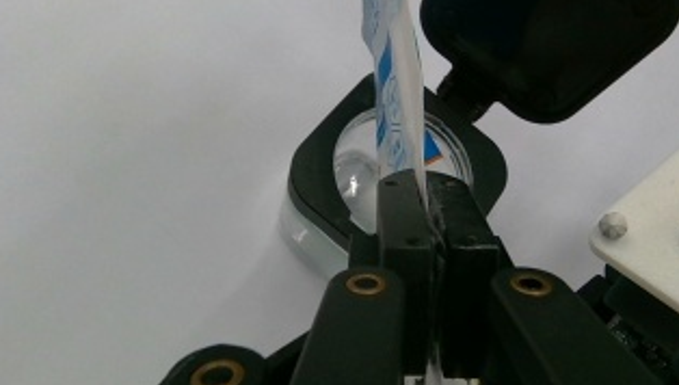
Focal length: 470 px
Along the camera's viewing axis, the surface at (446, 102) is 19.7 cm out.
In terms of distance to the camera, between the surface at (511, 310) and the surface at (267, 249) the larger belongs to the surface at (267, 249).
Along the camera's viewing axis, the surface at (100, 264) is 22.8 cm out.
